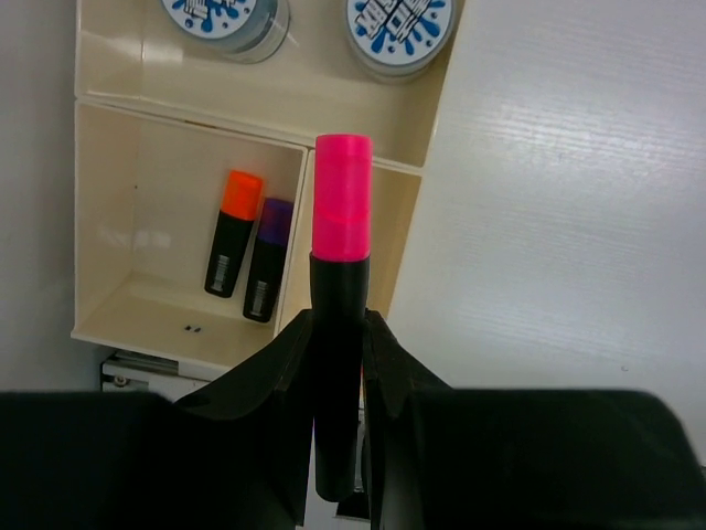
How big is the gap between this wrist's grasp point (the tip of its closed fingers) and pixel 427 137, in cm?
16.1

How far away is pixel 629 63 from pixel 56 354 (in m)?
0.509

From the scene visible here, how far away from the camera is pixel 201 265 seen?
366 millimetres

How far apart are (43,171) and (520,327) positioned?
394 mm

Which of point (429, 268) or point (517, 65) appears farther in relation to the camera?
point (429, 268)

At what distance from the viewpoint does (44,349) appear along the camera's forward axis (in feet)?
1.155

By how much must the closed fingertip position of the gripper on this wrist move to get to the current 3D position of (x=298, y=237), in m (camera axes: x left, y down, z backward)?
(0.033, -0.037, -0.141)

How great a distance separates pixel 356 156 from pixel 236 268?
0.861 ft

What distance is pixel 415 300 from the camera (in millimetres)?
369

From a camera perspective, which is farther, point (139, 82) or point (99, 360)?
point (99, 360)

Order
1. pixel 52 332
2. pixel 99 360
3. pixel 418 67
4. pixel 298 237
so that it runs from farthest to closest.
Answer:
pixel 99 360 → pixel 52 332 → pixel 298 237 → pixel 418 67

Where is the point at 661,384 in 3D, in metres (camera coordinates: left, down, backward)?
(-0.269, 0.105, -0.379)

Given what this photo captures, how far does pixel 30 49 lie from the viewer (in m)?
0.282

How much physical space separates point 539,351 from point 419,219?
15.9cm

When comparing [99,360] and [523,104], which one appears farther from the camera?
[99,360]

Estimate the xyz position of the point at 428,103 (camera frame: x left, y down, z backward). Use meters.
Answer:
(-0.048, -0.109, -0.290)

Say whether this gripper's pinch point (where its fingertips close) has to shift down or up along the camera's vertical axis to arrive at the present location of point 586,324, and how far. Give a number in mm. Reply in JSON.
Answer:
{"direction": "down", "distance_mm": 31}

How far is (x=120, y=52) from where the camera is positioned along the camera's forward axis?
294 millimetres

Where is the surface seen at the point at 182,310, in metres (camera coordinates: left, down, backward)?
(0.150, 0.039, -0.370)

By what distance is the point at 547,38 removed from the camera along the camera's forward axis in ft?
1.002

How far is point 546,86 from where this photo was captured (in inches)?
12.38

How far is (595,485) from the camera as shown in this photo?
30 millimetres

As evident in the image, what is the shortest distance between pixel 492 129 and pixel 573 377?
22.7cm

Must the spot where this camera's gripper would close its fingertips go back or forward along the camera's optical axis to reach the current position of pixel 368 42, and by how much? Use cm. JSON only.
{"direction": "forward", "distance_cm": 9.7}

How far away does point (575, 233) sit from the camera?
1.129 ft

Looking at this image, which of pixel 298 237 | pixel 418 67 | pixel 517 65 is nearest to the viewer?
pixel 418 67

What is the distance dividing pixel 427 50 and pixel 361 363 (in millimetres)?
212
